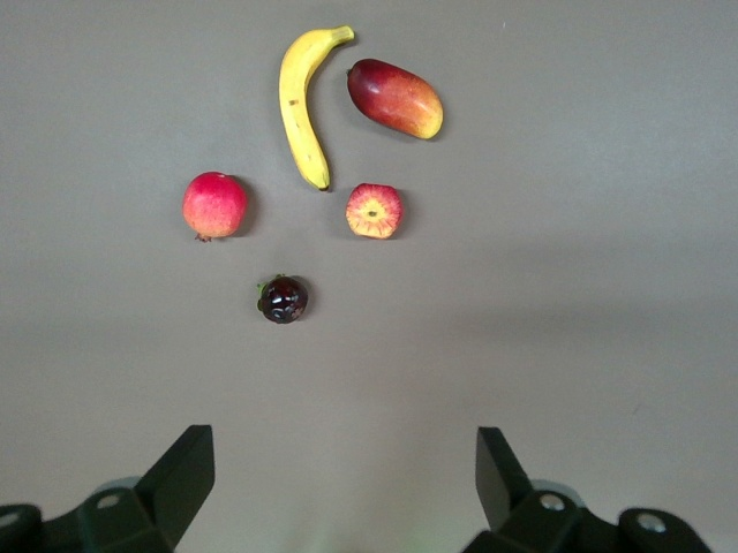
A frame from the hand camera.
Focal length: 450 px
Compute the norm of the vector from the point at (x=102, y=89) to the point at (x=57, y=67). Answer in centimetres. That's roughly 6.1 centimetres.
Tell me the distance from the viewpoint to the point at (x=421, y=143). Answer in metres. It's about 0.558 metres away.
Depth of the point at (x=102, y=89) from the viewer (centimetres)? Somewhere near 56.5 centimetres.
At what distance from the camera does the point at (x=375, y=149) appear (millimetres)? Approximately 563 millimetres.
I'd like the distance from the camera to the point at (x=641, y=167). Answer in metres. It's 0.548 metres away.
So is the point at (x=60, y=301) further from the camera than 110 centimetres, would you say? No
